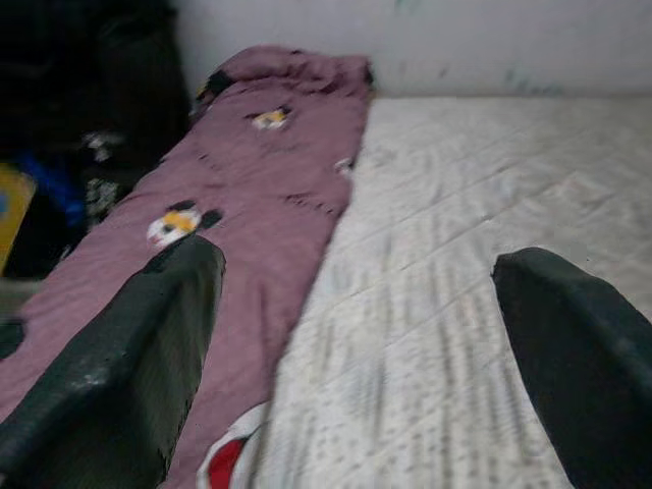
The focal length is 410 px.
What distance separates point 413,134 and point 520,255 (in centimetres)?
95.3

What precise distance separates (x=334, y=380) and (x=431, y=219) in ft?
1.173

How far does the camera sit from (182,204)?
77.5cm

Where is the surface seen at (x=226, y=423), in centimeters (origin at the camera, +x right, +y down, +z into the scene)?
(-10.3, 18.4, 41.5)

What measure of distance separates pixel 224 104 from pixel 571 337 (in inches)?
46.80

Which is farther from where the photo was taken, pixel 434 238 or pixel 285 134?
pixel 285 134

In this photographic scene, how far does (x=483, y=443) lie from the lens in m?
0.413

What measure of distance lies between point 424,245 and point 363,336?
0.212 m

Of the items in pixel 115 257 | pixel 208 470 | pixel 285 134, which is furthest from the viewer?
pixel 285 134

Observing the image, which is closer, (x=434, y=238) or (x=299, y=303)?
(x=299, y=303)

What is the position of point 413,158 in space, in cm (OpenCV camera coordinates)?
(18.6, -18.1, 90.5)

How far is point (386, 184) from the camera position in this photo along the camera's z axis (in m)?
0.823

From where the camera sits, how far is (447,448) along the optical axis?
16.19 inches

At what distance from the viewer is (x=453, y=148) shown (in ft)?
3.059

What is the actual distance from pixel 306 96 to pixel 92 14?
0.521 m

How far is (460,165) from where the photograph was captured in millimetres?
868

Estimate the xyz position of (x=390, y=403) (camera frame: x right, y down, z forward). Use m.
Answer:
(0.069, 0.179, 0.454)

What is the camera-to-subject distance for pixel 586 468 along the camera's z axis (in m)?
0.070

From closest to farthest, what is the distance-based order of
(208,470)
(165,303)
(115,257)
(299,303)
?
(165,303) → (208,470) → (299,303) → (115,257)

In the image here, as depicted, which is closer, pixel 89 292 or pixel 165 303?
pixel 165 303

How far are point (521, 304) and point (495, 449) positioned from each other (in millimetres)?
390

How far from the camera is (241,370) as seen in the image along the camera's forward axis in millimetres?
461

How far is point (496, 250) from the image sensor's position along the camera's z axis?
2.122 feet
